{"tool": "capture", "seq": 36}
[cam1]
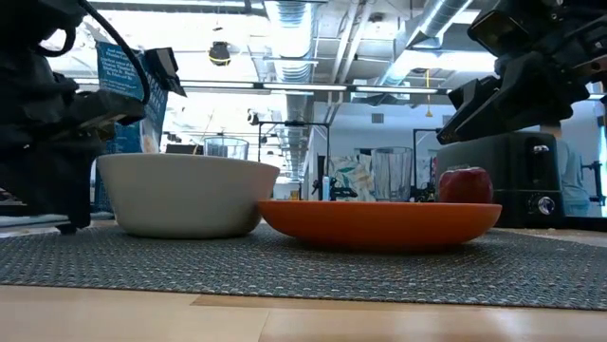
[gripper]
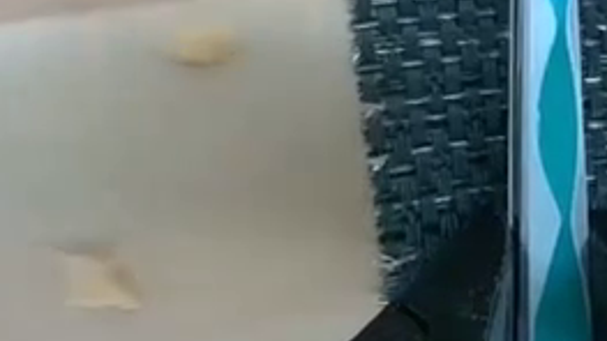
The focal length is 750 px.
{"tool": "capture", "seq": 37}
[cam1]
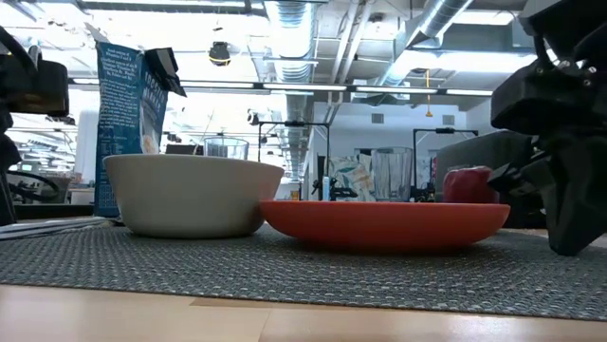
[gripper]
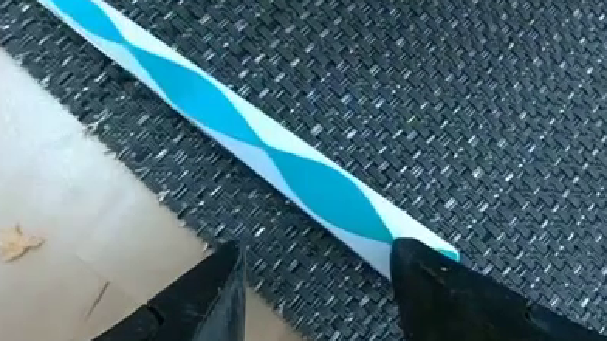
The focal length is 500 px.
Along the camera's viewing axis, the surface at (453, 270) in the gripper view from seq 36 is 3.3 inches out.
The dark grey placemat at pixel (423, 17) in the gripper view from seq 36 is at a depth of 4.1 inches.
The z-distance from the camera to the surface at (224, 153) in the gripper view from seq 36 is 4.0 inches.
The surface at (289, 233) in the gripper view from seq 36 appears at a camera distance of 4.2 inches.
